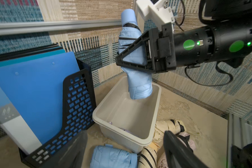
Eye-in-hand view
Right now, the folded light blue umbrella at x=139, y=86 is eleven centimetres from the gripper tips.
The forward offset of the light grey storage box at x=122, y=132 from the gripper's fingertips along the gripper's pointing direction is thirteen centimetres.
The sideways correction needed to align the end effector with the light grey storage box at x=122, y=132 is one centimetre left.
